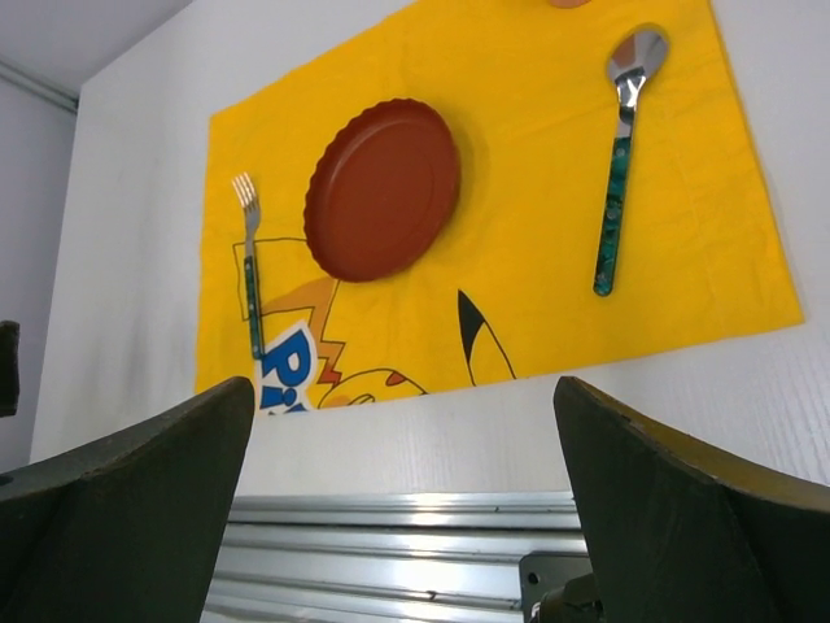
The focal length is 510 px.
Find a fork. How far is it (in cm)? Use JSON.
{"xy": [243, 187], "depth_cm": 58.9}
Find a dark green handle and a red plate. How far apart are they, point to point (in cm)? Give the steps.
Dark green handle: pixel (615, 200), depth ~ 35.4 cm
Red plate: pixel (381, 197), depth ~ 47.3 cm
Gap in the image plane ~ 17.3 cm
Depth gap = 47.3 - 35.4 = 11.9 cm
Distance = sqrt(gap in the image plane**2 + depth gap**2) = sqrt(17.3**2 + 11.9**2) = 21.0 cm
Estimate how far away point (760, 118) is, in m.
0.323
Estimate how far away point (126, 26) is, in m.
0.790
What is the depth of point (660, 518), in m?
0.088
